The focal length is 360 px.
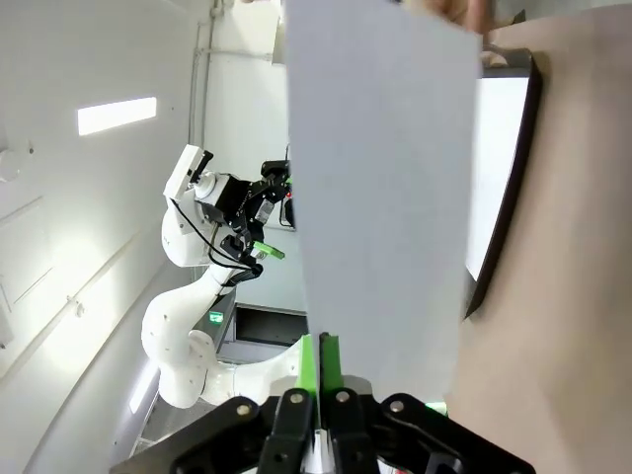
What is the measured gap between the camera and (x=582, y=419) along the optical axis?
22.9cm

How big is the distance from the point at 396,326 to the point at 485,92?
49.1cm

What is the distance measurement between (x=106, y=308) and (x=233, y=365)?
2280 millimetres

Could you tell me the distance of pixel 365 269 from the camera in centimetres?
14.1

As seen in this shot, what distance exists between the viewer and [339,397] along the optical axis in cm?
10.2

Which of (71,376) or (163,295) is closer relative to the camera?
(163,295)

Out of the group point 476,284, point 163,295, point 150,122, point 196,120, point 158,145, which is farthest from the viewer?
point 196,120

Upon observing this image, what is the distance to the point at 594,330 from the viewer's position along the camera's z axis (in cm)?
24.3

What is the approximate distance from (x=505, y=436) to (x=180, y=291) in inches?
26.60

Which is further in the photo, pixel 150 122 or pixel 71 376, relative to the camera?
pixel 150 122

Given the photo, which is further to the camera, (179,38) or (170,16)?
(179,38)

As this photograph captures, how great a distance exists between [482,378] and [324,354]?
16.24 inches

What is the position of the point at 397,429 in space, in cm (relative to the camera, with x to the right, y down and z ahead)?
(2.3, 5.2, 9.1)

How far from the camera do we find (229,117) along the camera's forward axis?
158.17 inches

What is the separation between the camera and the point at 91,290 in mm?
2354

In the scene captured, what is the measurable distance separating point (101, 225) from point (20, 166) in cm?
98.0

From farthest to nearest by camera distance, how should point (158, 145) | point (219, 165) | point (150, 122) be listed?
point (219, 165) → point (158, 145) → point (150, 122)

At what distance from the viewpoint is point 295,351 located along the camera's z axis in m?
0.86

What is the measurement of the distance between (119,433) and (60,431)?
910mm

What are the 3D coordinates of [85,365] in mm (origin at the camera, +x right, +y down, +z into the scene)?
(-1799, 917, 2249)

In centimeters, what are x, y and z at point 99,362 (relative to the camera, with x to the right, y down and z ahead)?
(-178.3, 94.2, 243.0)

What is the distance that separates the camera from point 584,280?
0.27 m

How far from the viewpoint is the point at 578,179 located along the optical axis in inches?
11.28
